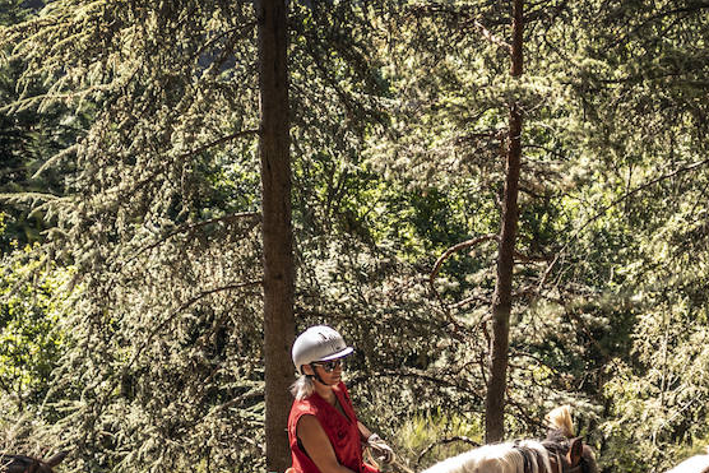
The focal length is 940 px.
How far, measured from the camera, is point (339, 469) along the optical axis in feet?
17.4

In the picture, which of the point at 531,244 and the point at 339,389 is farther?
the point at 531,244

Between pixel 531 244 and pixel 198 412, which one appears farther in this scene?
pixel 531 244

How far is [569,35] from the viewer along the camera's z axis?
25.1 ft

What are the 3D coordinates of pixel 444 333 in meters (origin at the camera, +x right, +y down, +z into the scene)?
(1.06, 1.13, 10.79)

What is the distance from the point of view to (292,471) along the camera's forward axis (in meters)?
5.53

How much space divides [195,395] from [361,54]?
4.18 meters

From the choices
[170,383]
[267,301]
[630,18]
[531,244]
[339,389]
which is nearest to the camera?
[339,389]

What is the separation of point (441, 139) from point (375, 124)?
117 cm

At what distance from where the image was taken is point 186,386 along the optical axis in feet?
34.1

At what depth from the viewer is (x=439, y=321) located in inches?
424

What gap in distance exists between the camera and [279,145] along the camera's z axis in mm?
8176

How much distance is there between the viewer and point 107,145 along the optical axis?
30.9ft

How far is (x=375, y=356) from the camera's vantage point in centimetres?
1047

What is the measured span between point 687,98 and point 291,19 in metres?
3.65

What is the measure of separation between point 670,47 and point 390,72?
4.44 metres

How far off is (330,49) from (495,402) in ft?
15.0

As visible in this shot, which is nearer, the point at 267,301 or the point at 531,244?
the point at 267,301

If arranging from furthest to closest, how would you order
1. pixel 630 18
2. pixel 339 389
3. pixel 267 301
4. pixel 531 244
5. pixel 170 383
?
1. pixel 531 244
2. pixel 170 383
3. pixel 267 301
4. pixel 630 18
5. pixel 339 389

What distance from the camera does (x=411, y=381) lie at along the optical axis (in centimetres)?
1073

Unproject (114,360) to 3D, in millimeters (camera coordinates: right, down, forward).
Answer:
(-2689, 1408, 10755)

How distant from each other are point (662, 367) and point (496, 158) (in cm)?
327

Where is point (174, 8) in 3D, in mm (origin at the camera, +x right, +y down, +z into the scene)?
(-1549, -1978, 8386)
